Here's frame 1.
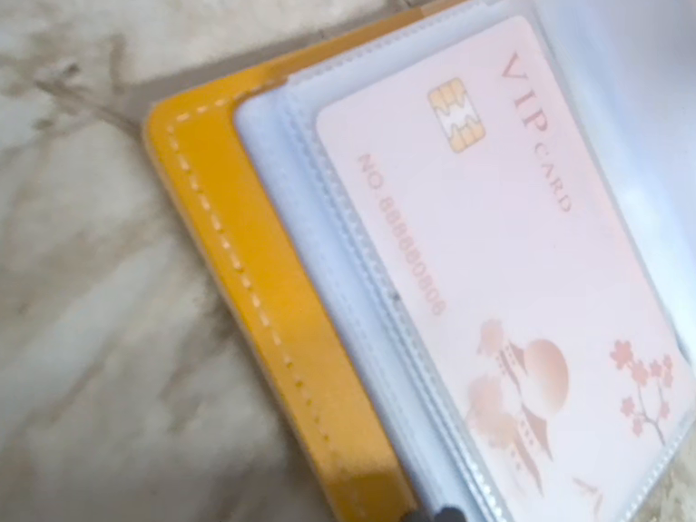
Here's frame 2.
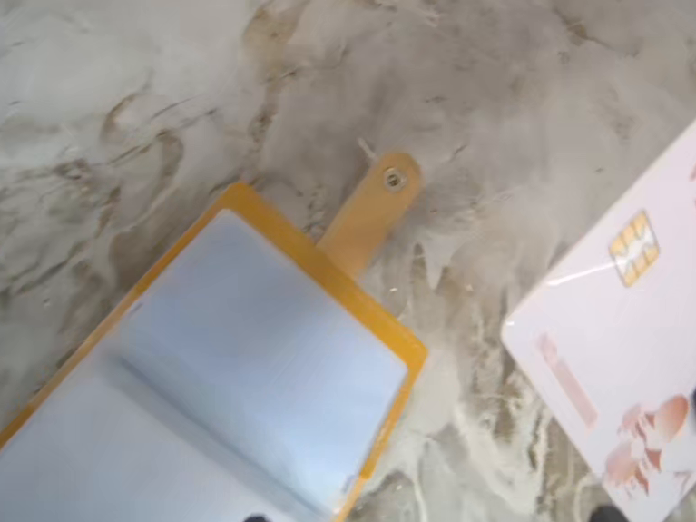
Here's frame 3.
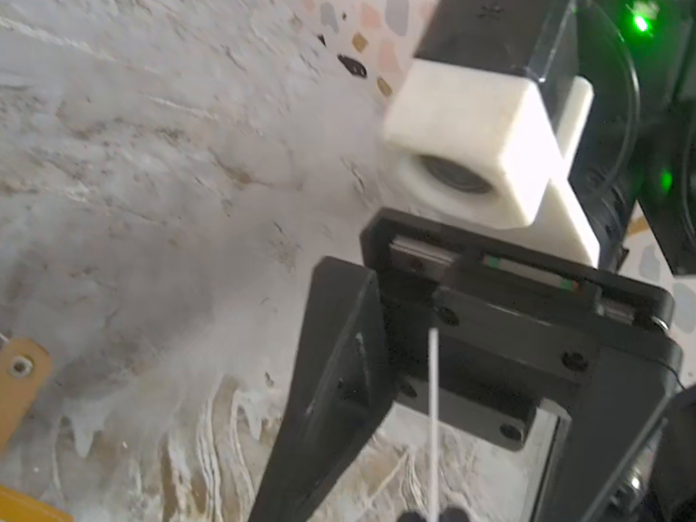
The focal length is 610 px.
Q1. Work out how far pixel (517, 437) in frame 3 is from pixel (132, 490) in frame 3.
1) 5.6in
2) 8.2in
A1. 2)

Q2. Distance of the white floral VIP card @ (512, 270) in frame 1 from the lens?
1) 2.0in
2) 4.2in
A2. 2)

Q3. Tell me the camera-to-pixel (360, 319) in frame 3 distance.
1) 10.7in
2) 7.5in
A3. 2)

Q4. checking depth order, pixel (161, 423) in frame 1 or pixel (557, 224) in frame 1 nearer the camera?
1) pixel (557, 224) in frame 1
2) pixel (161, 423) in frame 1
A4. 2)

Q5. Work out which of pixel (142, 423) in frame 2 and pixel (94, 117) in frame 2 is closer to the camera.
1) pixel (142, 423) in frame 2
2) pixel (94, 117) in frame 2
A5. 1)

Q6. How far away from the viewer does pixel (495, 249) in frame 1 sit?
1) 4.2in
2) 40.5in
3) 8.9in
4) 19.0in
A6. 1)

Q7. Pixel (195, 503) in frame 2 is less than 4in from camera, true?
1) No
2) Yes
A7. 1)

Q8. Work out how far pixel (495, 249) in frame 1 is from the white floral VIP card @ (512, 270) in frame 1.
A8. 0.2in

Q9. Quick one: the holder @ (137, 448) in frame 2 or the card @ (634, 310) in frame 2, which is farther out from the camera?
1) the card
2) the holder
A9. 2)

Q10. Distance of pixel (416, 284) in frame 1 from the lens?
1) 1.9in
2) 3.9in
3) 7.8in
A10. 2)

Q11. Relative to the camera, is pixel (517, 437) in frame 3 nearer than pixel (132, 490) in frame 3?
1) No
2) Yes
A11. 2)

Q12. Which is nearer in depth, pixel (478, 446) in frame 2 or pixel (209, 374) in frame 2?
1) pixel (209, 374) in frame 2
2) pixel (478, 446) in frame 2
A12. 1)

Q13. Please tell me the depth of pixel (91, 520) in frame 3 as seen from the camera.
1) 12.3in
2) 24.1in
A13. 1)

